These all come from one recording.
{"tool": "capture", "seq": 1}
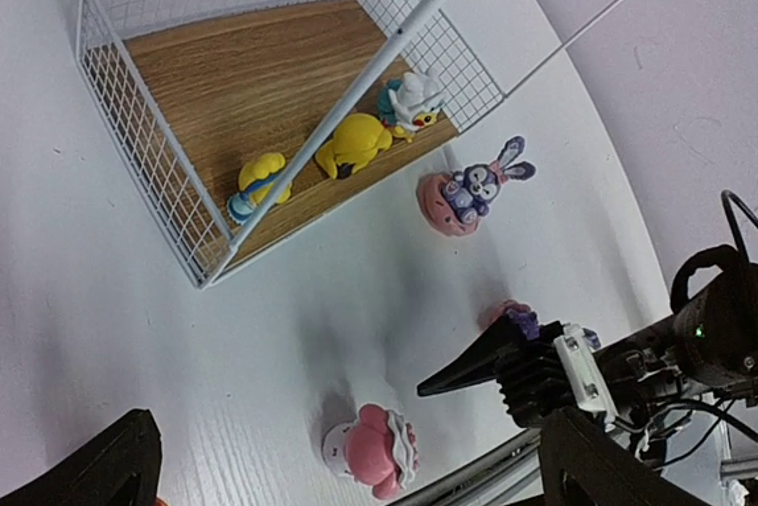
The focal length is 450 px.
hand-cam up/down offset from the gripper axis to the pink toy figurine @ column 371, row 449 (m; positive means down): 0.13
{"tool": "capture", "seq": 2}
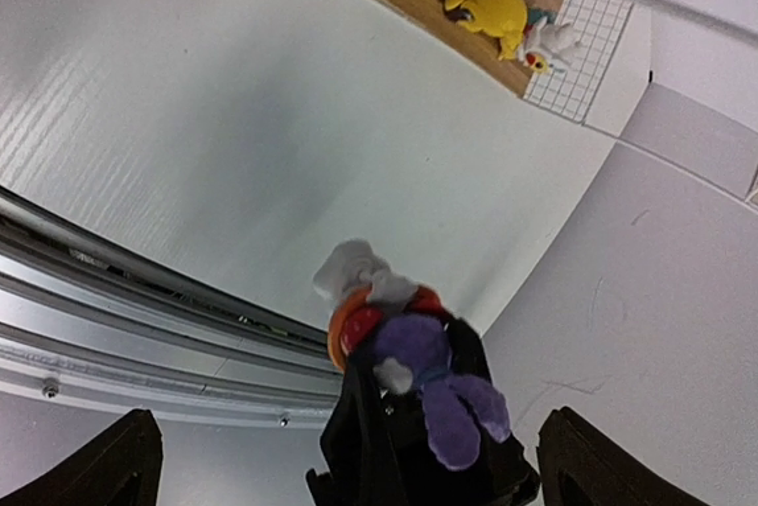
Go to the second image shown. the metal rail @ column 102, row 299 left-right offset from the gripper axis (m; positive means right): -0.14
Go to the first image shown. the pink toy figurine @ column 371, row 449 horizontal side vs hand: right
